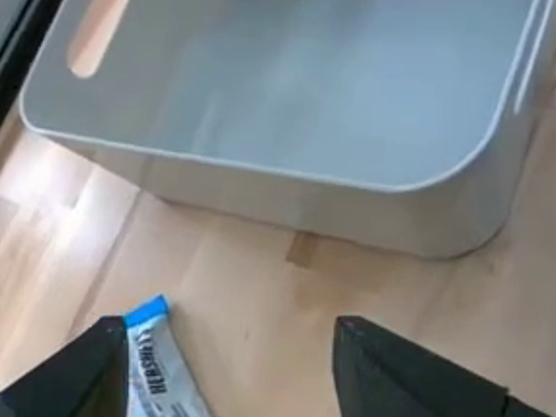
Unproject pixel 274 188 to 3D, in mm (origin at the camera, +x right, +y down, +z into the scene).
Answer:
(-2, -7, 215)

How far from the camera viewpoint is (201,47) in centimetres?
34.0

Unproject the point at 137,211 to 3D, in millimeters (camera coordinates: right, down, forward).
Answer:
(-73, 1, 317)

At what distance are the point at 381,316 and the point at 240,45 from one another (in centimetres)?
16.0

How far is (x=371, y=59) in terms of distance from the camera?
11.66 inches

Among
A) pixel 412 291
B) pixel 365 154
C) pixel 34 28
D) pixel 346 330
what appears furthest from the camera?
pixel 34 28

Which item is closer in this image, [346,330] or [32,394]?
[32,394]

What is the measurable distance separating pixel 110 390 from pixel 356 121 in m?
0.22

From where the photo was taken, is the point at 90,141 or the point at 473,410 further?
the point at 90,141

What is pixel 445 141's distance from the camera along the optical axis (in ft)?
0.87

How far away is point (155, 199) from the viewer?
315mm

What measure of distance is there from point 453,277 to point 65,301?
0.613 feet

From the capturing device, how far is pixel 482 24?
282 millimetres

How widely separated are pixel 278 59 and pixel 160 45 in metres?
0.06

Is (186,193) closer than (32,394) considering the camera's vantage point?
No

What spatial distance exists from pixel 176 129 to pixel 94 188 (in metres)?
0.06

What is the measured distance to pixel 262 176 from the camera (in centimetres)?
20.4

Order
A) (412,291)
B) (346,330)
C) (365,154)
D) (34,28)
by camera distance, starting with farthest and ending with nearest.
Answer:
(34,28) > (365,154) > (412,291) > (346,330)

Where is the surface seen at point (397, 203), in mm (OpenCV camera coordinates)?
(33, -1, 189)

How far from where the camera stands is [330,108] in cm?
29.4

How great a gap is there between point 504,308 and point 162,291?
14.4 cm

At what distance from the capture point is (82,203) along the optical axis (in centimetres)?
33.4

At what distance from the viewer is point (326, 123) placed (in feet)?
0.95
